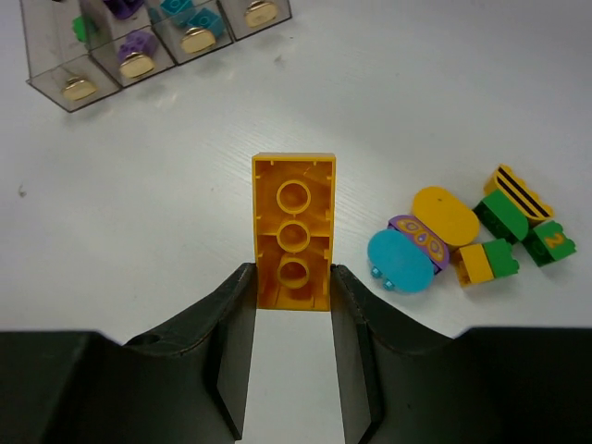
From the camera, which is not to the left of the other, the small yellow block at (x=469, y=259) or the orange-yellow lego at (x=292, y=184)?
The small yellow block.
If the orange-yellow lego at (x=292, y=184) and the small yellow block at (x=469, y=259) got mixed up and traded places, where would the orange-yellow lego at (x=292, y=184) sit relative to the small yellow block at (x=469, y=259) afterward, right or left?
Right.
Towing the orange-yellow lego at (x=292, y=184) and the small yellow block at (x=469, y=259) away from the lens together, is the orange-yellow lego at (x=292, y=184) the trailing one?
Yes.
In a depth map where nearer surfaces are rendered brighter, which of the orange-yellow lego at (x=292, y=184) or the small yellow block at (x=469, y=259) would appear brighter?
The orange-yellow lego.
